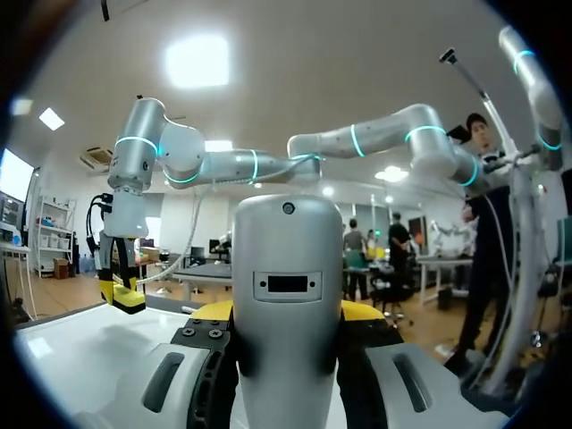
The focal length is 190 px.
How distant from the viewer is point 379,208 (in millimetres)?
4418

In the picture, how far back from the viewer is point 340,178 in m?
4.08

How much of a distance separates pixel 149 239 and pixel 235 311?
18.054ft

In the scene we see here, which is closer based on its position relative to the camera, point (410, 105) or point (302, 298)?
point (302, 298)

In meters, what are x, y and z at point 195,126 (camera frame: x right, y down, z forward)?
(-1.375, -1.368, 2.240)

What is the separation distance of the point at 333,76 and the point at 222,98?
1.29 meters

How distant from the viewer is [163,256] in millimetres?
3093

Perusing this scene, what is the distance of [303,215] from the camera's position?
0.07 m

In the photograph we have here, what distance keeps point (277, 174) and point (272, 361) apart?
51.6cm

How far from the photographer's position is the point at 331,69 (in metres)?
1.43

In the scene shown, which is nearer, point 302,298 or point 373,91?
point 302,298

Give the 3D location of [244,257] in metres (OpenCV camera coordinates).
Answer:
(-0.018, 0.015, 0.073)

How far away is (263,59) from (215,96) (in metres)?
0.77

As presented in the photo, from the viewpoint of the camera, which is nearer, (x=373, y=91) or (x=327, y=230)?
(x=327, y=230)

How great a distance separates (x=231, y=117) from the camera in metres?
2.18

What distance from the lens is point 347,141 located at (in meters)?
0.49

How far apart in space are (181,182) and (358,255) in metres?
2.27

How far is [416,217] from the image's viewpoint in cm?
395.3

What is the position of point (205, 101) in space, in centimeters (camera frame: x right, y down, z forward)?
(-103.6, -145.3, 179.2)

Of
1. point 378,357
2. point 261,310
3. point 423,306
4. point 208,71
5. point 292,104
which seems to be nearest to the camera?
point 378,357

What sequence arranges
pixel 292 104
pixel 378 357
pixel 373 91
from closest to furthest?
pixel 378 357
pixel 373 91
pixel 292 104

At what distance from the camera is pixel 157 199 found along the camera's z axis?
171.67 inches

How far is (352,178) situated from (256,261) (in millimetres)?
4337
